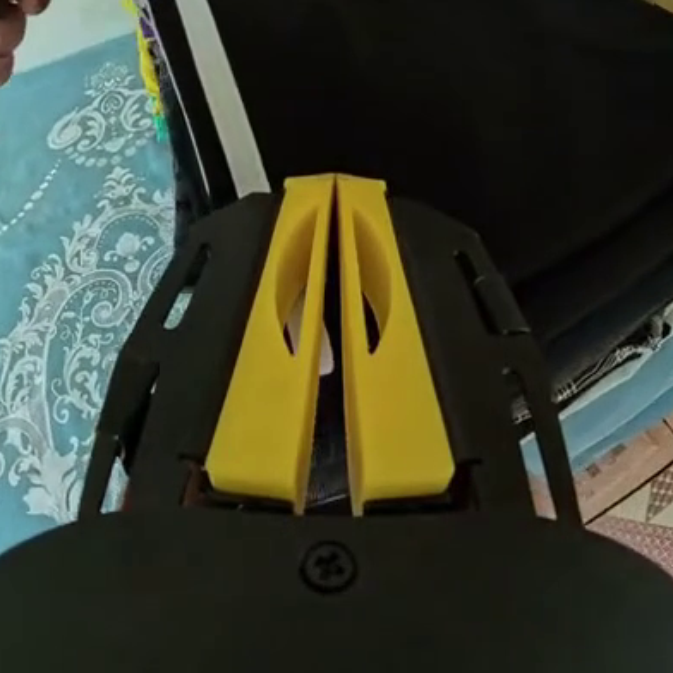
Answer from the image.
Can you tell how far pixel (78,19) is from the camera, in centimeters? A rough figure will do. Return JSON.
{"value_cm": 92}

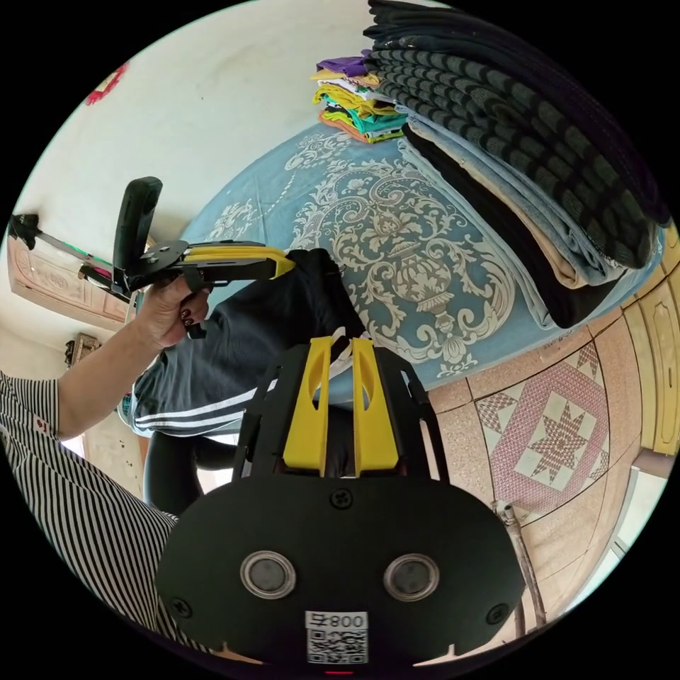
Can you tell how far pixel (389,265) is from the camera, in centimeters? A rough figure will do. Return JSON.
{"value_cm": 28}

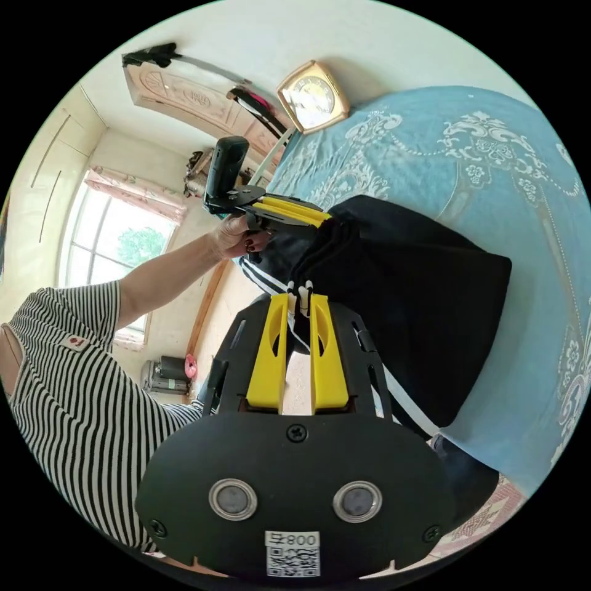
Can you tell how far pixel (162,386) is from the camera, in centimeters? A rough figure will do. Return JSON.
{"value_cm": 282}

